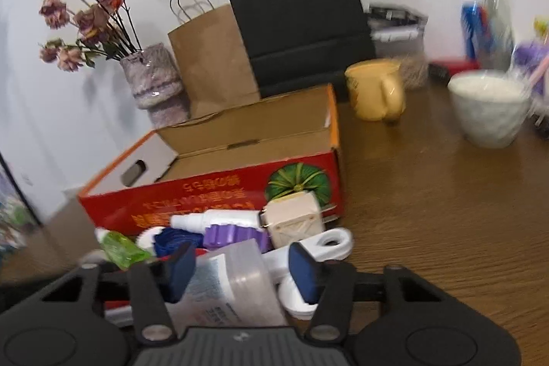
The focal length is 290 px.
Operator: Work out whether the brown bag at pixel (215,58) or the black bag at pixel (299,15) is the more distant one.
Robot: the brown bag
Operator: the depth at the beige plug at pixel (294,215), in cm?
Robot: approx. 22.3 cm
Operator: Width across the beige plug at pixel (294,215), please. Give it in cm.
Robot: approx. 4.6 cm
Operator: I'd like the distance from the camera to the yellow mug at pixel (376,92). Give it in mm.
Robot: approx. 385 mm
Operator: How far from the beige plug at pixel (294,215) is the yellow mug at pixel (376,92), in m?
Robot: approx. 0.279 m
